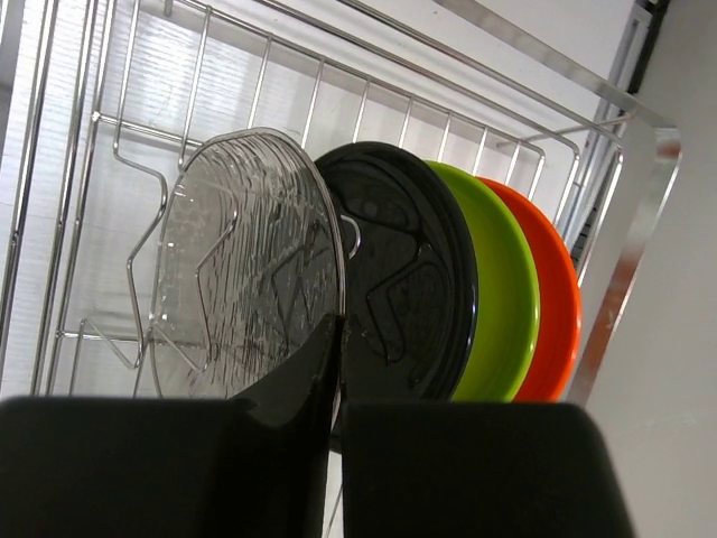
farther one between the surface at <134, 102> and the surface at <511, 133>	The surface at <511, 133>
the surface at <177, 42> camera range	22.5cm
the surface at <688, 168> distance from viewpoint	38.3cm
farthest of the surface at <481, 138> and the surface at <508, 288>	The surface at <481, 138>
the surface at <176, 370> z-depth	21.0cm
